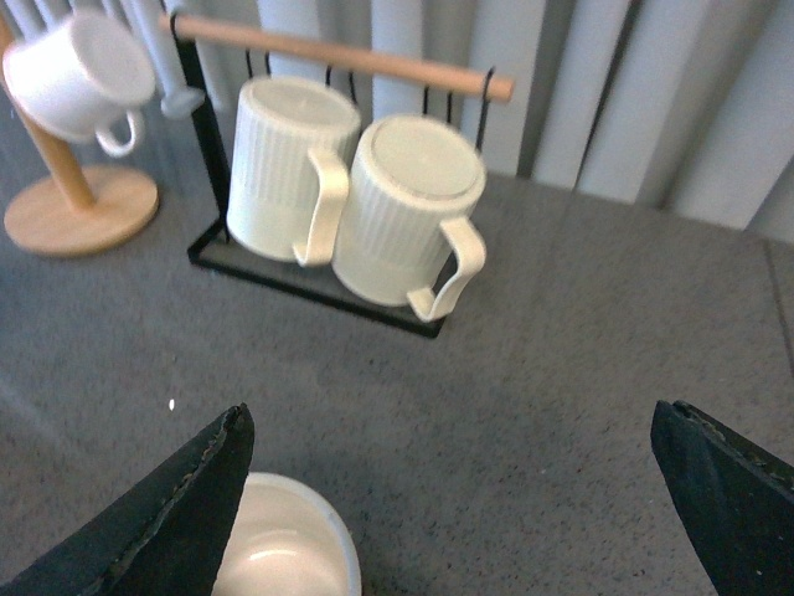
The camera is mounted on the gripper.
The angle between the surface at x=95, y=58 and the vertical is 29°.
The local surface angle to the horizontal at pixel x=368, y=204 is 86°.
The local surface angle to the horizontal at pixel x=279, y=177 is 85°.
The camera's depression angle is 46°.
